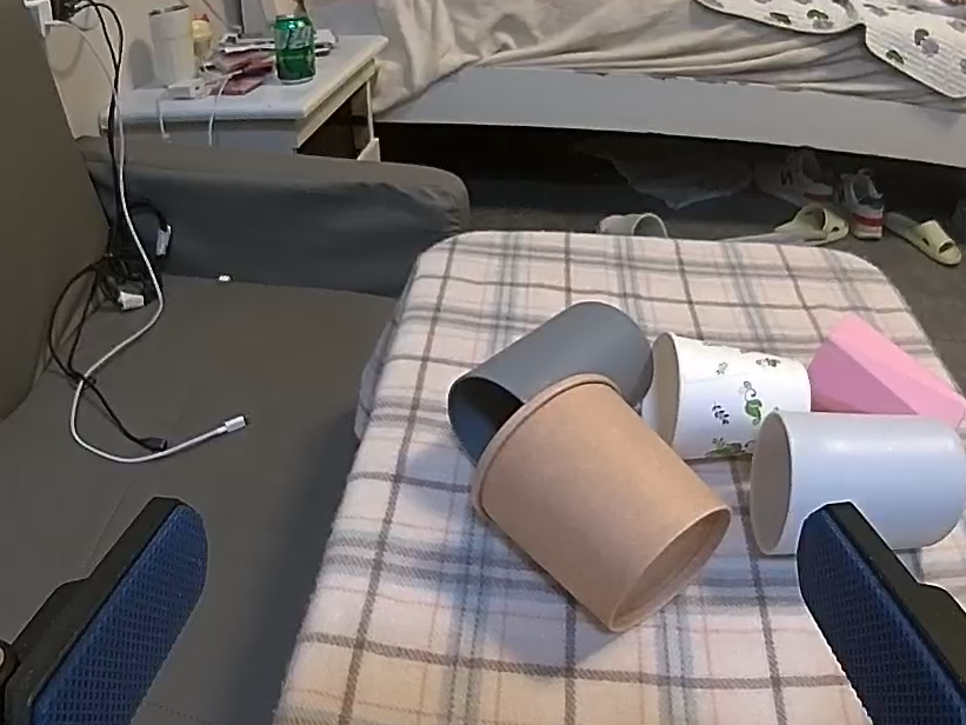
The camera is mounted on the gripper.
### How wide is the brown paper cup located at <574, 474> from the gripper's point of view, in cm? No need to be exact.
8 cm

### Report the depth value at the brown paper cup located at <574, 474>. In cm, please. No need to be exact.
It's about 29 cm away.

